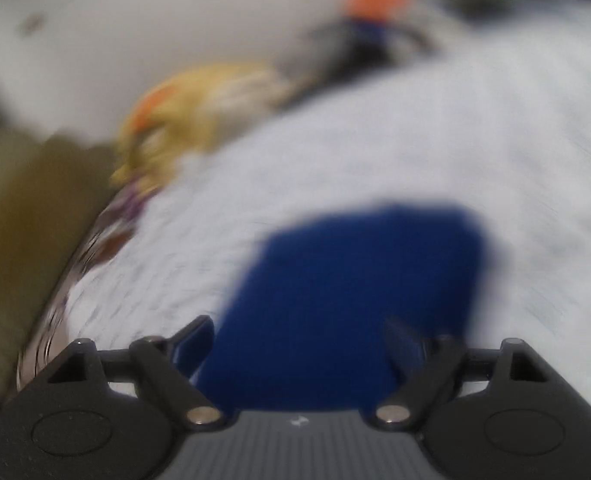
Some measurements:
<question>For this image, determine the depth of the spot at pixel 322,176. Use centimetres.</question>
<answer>40.7 cm.</answer>
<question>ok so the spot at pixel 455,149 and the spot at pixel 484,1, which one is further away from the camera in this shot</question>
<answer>Farther: the spot at pixel 484,1</answer>
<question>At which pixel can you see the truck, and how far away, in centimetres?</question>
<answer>I don't see any truck in this image.</answer>
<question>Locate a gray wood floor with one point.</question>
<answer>I can't spot any gray wood floor.</answer>
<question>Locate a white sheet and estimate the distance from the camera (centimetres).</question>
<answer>454,150, 29.3 cm</answer>
